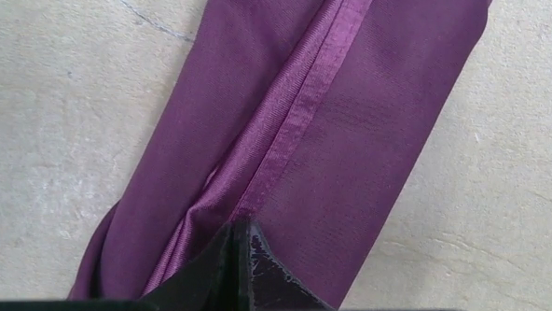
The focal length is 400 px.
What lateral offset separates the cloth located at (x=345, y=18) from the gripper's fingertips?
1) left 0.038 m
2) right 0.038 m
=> 2
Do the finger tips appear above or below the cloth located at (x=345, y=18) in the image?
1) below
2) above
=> 1
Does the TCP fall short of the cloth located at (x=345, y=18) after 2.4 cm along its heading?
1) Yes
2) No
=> 1
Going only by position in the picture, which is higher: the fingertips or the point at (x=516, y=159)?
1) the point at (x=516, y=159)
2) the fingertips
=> 1
